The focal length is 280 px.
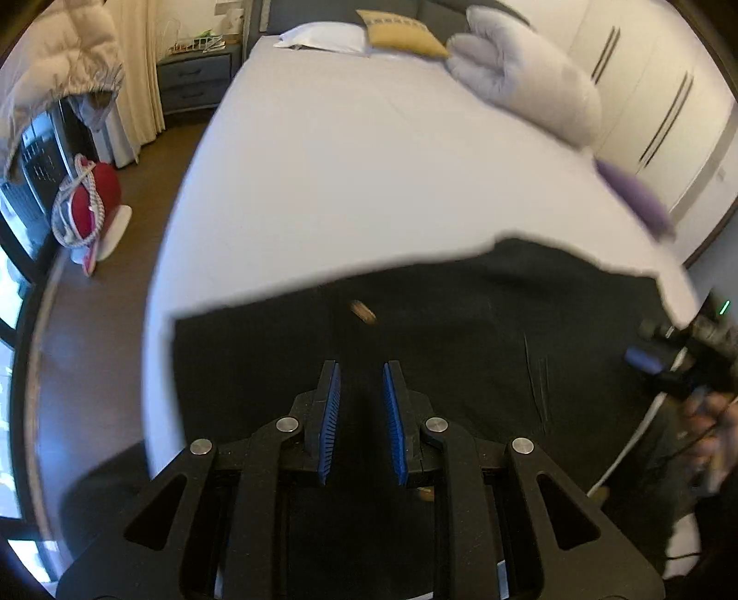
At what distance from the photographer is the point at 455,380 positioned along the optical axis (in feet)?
0.675

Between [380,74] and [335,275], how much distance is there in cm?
92.0

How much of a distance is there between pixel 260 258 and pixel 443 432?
21.9 cm

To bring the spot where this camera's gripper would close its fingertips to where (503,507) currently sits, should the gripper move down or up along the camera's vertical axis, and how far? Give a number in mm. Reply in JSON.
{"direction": "down", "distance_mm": 23}

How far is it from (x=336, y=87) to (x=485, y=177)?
17.98 inches

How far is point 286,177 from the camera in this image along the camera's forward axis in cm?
32.1

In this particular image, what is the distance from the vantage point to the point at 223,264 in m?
0.240

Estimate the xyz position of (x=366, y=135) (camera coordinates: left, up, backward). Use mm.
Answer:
(-11, 283, -437)

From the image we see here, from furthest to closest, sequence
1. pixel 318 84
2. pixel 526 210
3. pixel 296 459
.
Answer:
pixel 318 84
pixel 526 210
pixel 296 459

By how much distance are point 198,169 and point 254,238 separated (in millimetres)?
191

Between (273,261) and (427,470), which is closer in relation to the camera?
(427,470)

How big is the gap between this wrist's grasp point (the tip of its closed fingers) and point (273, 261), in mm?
156

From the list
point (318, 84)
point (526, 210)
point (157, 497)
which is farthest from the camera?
point (318, 84)

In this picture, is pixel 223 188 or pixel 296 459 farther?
pixel 223 188

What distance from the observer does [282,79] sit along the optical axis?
0.579 meters

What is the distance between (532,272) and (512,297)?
0.175ft

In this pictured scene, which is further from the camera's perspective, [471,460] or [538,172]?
[538,172]

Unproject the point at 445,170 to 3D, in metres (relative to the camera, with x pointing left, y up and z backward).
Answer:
(-0.138, 0.208, -0.416)

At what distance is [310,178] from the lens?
0.328 m

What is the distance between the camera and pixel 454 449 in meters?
0.068

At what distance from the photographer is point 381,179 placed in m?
0.358

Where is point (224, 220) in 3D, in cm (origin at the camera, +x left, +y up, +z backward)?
(14.3, 8.3, -27.1)

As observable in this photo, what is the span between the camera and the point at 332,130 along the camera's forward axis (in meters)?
0.424

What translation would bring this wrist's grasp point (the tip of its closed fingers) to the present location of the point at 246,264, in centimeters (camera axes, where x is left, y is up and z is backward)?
(10.2, 6.6, -11.1)

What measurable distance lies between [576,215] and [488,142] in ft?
0.871

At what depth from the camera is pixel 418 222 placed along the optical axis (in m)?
0.316

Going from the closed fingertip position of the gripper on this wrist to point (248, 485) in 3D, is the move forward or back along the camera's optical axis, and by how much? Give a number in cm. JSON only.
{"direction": "back", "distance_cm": 7.7}
